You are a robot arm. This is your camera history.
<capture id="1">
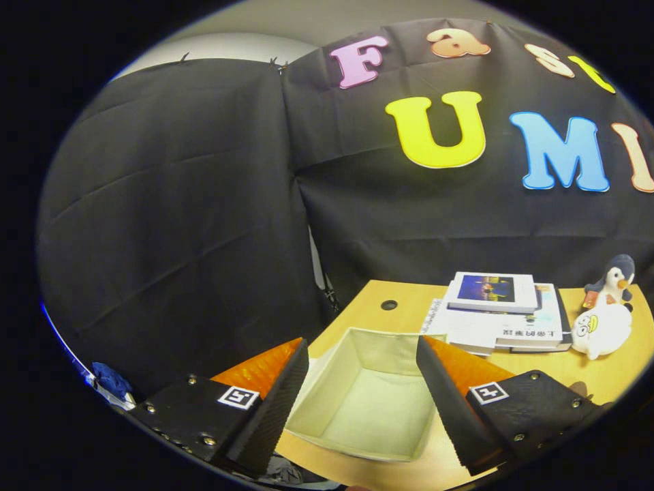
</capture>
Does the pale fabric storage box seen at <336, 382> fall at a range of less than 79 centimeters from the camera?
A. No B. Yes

B. Yes

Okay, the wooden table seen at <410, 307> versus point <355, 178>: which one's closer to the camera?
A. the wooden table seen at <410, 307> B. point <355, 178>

A. the wooden table seen at <410, 307>

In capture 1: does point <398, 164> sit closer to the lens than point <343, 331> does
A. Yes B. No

B. No

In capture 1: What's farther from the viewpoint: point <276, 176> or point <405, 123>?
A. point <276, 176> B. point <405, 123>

A. point <276, 176>

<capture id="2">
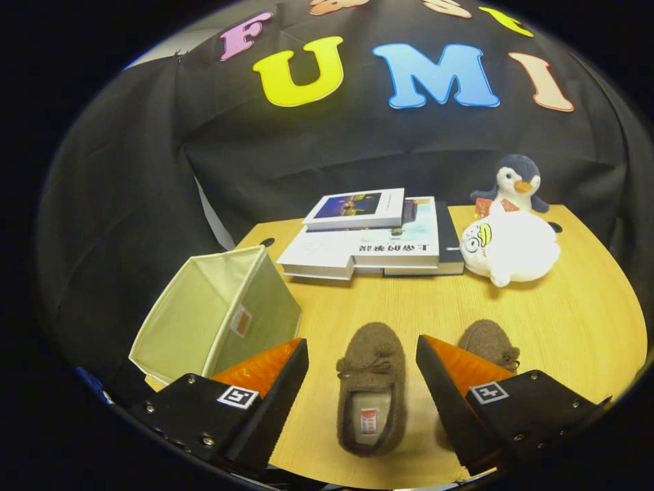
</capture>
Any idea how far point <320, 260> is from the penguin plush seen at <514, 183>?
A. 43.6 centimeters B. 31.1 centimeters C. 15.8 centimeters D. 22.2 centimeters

A. 43.6 centimeters

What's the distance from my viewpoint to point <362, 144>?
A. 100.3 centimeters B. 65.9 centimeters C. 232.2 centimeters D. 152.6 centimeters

B. 65.9 centimeters

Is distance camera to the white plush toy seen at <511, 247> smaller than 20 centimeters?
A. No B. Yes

A. No

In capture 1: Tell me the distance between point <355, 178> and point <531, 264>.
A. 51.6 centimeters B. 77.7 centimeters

B. 77.7 centimeters

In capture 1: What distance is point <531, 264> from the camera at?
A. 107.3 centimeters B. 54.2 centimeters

B. 54.2 centimeters

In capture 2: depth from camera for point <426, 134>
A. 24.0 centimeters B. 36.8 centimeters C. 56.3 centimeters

C. 56.3 centimeters

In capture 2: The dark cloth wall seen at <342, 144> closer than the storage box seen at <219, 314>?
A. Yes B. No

B. No

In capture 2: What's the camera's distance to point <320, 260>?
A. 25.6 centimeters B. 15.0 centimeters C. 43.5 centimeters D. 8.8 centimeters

C. 43.5 centimeters

